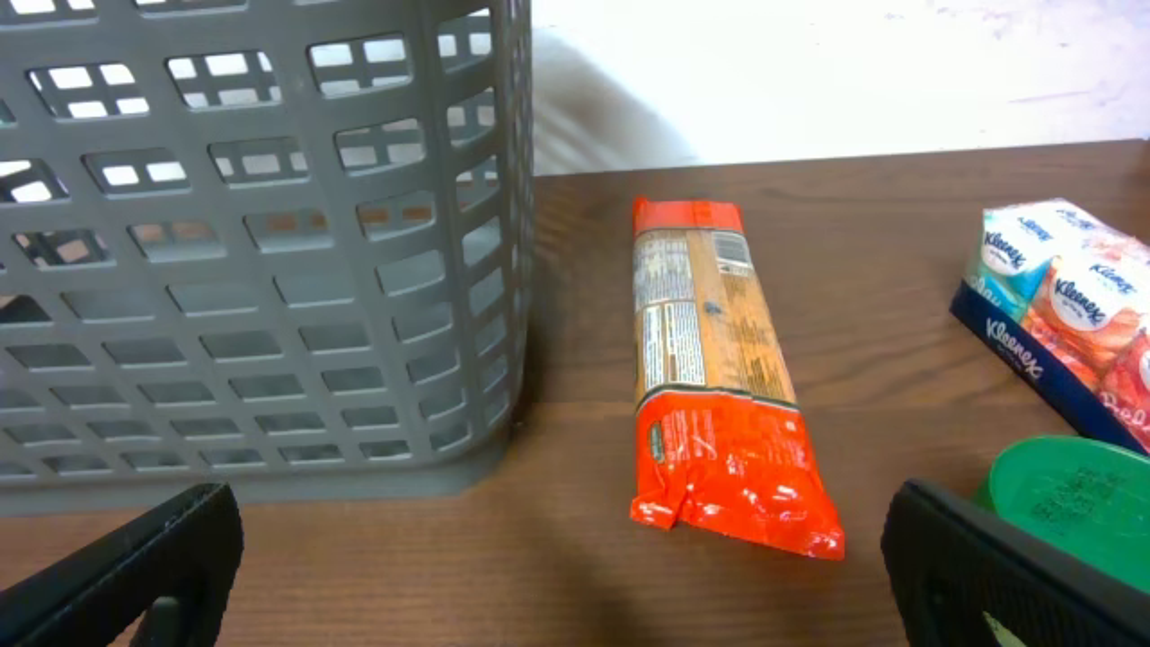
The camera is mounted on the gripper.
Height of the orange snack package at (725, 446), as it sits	1.5 inches
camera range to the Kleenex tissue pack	11.8 inches
